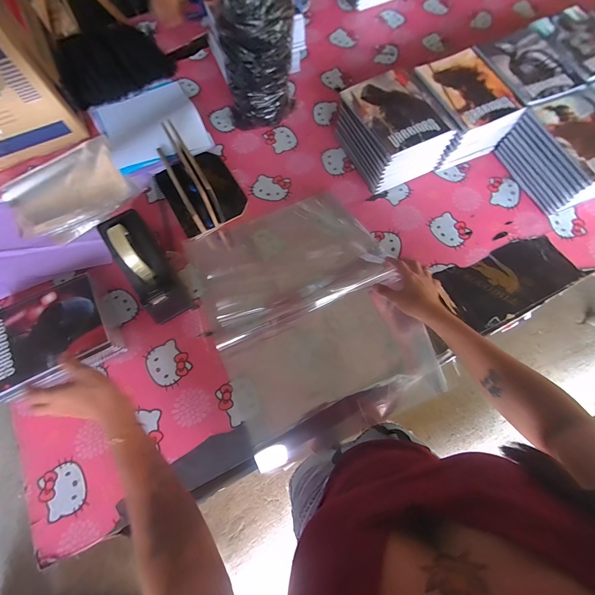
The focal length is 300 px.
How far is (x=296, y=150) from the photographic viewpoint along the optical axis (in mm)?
744

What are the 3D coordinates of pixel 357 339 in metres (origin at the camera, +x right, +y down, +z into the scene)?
(0.118, 0.083, 0.589)

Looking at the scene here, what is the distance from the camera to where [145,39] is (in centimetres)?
85.9

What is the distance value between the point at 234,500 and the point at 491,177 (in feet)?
4.84

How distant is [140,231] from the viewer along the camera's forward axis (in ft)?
1.83

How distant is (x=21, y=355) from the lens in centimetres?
52.7

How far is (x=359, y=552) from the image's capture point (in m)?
0.23

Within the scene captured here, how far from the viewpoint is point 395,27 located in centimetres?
90.9

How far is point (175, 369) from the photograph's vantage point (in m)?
0.57

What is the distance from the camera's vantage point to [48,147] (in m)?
0.76

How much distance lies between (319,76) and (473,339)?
790 mm

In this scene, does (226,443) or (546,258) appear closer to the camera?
(226,443)

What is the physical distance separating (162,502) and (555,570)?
0.37m

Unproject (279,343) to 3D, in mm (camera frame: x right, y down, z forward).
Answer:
(-35, 88, 570)

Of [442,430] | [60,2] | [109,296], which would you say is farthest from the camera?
[60,2]

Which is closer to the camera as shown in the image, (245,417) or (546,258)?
(245,417)

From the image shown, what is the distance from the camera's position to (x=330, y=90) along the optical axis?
803 millimetres

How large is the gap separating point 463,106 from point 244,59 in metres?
0.46

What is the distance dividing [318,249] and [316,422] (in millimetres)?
358

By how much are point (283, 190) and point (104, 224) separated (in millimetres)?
375

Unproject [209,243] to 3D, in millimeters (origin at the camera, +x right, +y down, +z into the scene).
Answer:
(-208, -127, 710)

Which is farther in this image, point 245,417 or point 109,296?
point 109,296

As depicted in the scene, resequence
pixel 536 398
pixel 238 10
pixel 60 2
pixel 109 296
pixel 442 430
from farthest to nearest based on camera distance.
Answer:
pixel 60 2
pixel 442 430
pixel 109 296
pixel 238 10
pixel 536 398
